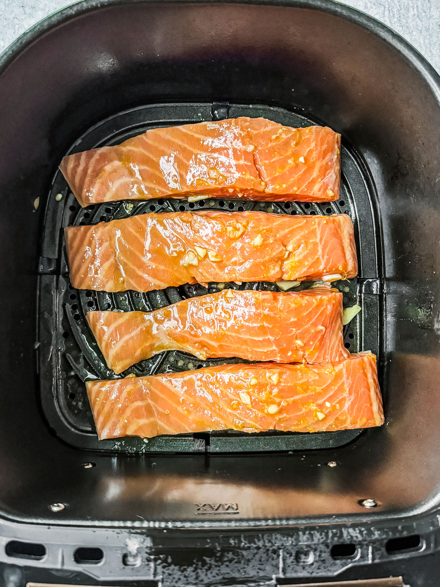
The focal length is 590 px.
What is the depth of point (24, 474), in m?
0.300
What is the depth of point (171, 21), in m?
0.304
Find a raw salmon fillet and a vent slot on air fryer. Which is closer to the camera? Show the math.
Raw salmon fillet: pixel (241, 399), depth ~ 31.5 cm
Vent slot on air fryer: pixel (25, 550), depth ~ 28.2 cm
Compare the depths: 28.2 < 31.5
Answer: vent slot on air fryer
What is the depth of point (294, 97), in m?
0.342
